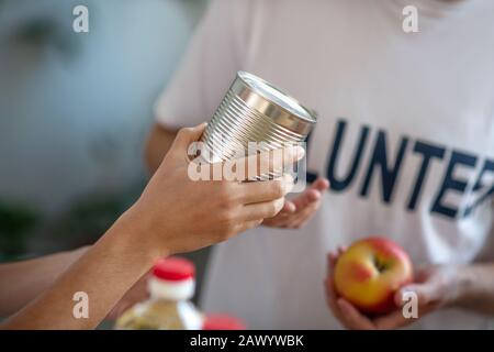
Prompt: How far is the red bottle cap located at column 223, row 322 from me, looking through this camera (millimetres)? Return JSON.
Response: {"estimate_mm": 1016}

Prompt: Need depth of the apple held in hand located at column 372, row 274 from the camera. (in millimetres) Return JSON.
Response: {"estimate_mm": 1030}

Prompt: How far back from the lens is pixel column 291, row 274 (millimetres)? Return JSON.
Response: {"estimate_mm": 1163}

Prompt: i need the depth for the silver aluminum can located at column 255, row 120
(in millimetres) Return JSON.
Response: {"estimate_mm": 784}

